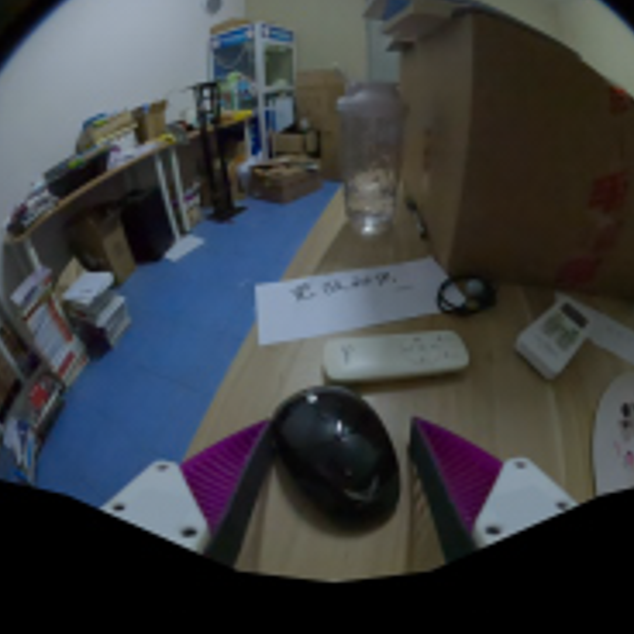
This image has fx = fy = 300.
Operator: depth of the surface at 280,170
Robot: The camera sees the surface at 280,170 at a depth of 241.3 centimetres.
Operator: What's the distance between the surface at 284,332 and the surface at 353,546?
Robot: In the real scene, the surface at 284,332 and the surface at 353,546 are separated by 19.6 centimetres, point to point.
Operator: Estimate how far from the lens the surface at 284,332 is.
Robot: The surface at 284,332 appears at a camera distance of 28.5 centimetres.
Operator: distance camera the surface at 232,115
Robot: Relative to the camera, the surface at 232,115 sits at a depth of 226.2 centimetres.
Operator: How much farther into the scene does the surface at 194,232 lie than the surface at 525,294?
Robot: Depth-wise, the surface at 194,232 exceeds the surface at 525,294 by 188.1 centimetres.
Operator: Which of the surface at 353,546 and the surface at 198,391 is the camera farther from?
Robot: Out of the surface at 353,546 and the surface at 198,391, the one further from the camera is the surface at 198,391.
Operator: How far is the surface at 194,232 to the surface at 280,170?
Robot: Straight-line distance, the surface at 194,232 to the surface at 280,170: 92.1 centimetres.
Operator: Could you work out the distance between the surface at 525,294 and the surface at 232,115?
Robot: distance from the surface at 525,294 to the surface at 232,115 is roughly 288.8 centimetres
